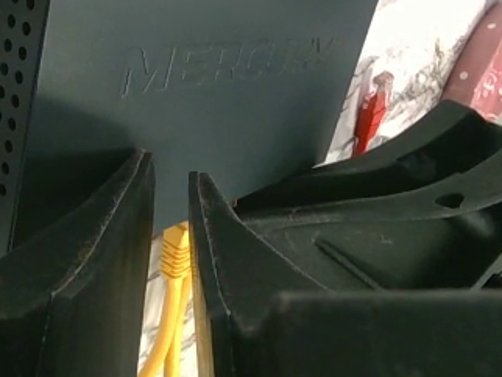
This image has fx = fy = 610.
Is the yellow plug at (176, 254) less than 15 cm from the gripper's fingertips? yes
